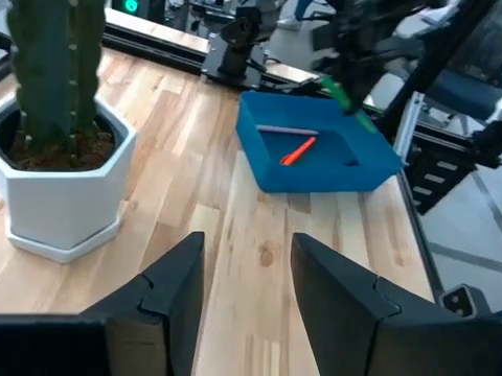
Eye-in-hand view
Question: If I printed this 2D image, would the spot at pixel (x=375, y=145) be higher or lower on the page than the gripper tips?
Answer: Higher.

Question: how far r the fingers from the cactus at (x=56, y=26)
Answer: ~21.1 centimeters.

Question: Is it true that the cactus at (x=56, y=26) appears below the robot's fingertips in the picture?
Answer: No.

